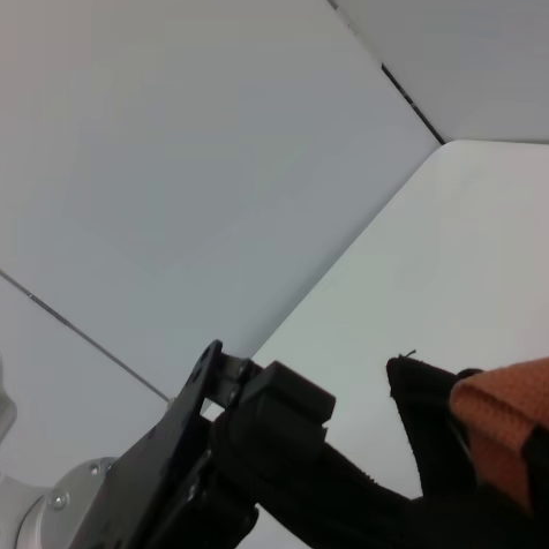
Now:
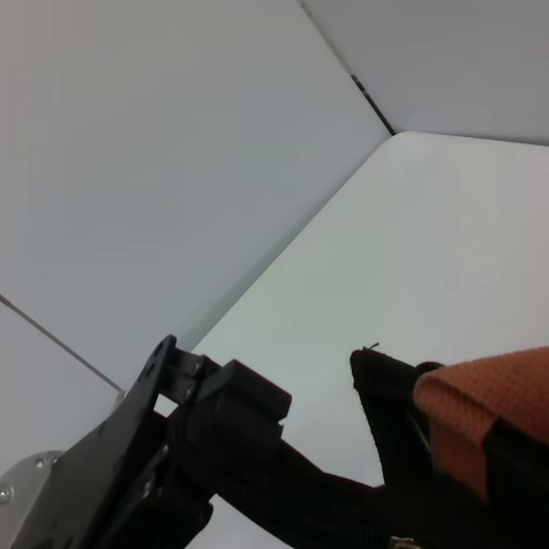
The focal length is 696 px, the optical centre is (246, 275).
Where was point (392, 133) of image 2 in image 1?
[442, 142]
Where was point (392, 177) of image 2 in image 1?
[441, 186]
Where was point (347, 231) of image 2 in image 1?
[396, 241]
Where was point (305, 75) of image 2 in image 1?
[349, 88]
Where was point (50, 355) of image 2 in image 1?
[105, 371]
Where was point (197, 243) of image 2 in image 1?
[246, 258]
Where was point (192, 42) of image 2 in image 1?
[236, 61]
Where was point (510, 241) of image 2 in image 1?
out of view
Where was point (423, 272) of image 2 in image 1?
[474, 281]
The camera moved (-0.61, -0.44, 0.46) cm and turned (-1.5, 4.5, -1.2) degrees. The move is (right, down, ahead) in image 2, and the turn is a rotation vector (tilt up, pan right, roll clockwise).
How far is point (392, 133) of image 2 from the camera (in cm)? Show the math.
In image 1: (442, 142)
Lens distortion: small
Without the rotation = (442, 142) rotated by (1.5, -4.5, 1.2) degrees = (388, 129)
Parallax in x = 388 - 392 = -4 px, too small to triangulate
Depth by eye ≈ 74.8 cm
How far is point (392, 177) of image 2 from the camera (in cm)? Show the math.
In image 1: (441, 186)
Lens distortion: small
Without the rotation = (441, 186) rotated by (1.5, -4.5, 1.2) degrees = (386, 173)
Parallax in x = 386 - 392 = -6 px, too small to triangulate
Depth by eye ≈ 67.7 cm
